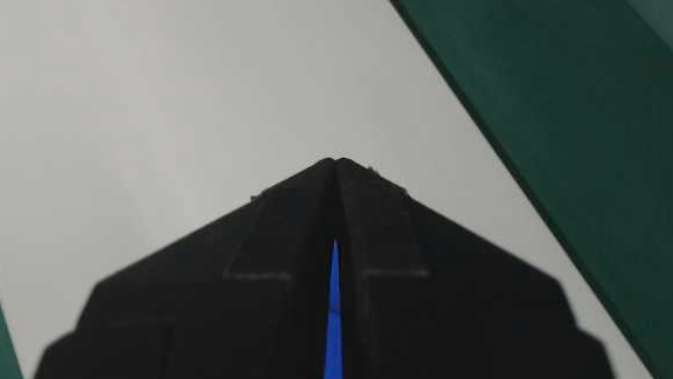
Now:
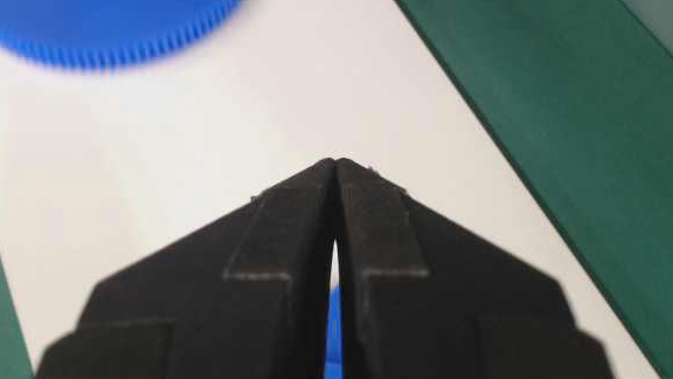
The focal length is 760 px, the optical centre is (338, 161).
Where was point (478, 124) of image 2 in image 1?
[476, 127]
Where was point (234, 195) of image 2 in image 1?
[229, 203]
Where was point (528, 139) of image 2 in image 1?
[527, 141]
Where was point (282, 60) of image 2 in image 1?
[275, 61]
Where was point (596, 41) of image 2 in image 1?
[595, 38]
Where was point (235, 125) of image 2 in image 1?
[229, 130]
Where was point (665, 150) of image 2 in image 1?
[665, 151]
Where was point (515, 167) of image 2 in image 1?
[514, 171]
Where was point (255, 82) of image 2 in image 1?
[248, 85]
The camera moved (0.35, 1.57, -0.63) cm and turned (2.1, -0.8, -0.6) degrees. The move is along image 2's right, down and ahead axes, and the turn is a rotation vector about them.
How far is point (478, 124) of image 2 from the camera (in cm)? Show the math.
In image 1: (476, 127)
Lens distortion: small
Without the rotation = (476, 127) rotated by (-2.1, 0.8, 0.6) degrees = (487, 156)
Disparity in y = 156 - 124 = 32 px
Pixels from centre = 156 - 161 = -5 px
Depth = (focal length × move down - pixels from centre × move ahead) / disparity = (760 × 1.57 - (-5) × (-0.63)) / 32 = (1193.2 - 3.15) / 32 = 1190.05 / 32 = 37.2 cm
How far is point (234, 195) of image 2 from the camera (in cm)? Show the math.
In image 1: (229, 203)
Lens distortion: small
Without the rotation = (229, 203) rotated by (-2.1, 0.8, 0.6) degrees = (239, 230)
Disparity in y = 230 - 195 = 35 px
Pixels from centre = 230 - 161 = 69 px
Depth = (focal length × move down - pixels from centre × move ahead) / disparity = (760 × 1.57 - 69 × (-0.63)) / 35 = (1193.2 - (-43.47)) / 35 = 1236.67 / 35 = 35.3 cm
